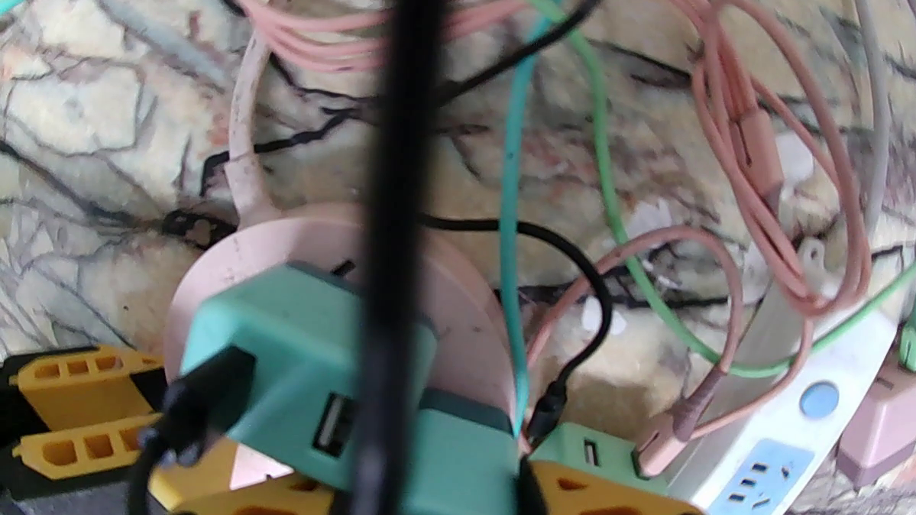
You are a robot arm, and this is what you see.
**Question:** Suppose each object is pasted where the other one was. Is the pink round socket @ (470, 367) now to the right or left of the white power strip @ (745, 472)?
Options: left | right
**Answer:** right

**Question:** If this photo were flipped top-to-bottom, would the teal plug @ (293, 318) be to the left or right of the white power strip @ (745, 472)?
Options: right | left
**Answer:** left

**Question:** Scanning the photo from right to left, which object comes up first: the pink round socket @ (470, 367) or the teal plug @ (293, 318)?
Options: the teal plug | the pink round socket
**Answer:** the pink round socket

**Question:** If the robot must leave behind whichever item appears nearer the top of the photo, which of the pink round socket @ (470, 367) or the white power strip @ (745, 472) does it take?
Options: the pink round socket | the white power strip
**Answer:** the white power strip

